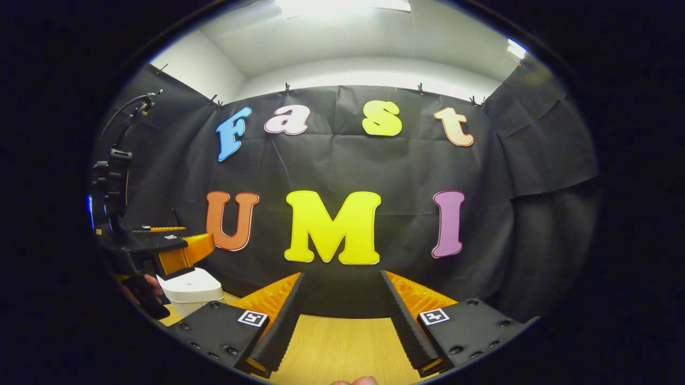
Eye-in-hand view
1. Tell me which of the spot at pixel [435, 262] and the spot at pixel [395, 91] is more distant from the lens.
The spot at pixel [395, 91].
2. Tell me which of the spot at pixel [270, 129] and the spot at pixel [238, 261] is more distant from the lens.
The spot at pixel [270, 129].
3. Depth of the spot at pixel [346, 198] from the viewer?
62.6 cm.
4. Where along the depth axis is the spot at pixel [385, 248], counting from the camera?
57.2 cm.
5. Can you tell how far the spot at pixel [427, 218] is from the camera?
58.1 cm.
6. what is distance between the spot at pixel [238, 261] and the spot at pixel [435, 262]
81.1 cm.
